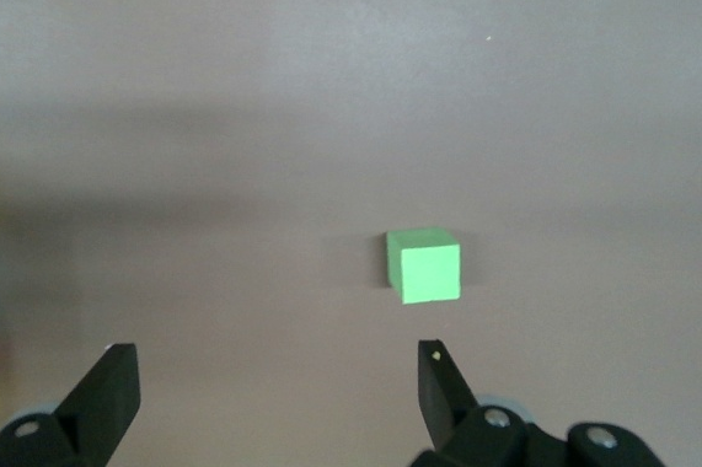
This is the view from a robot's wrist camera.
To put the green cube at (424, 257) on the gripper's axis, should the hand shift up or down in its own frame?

down

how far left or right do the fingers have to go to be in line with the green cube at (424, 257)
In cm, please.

12.6 right

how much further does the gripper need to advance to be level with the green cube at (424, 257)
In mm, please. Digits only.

303

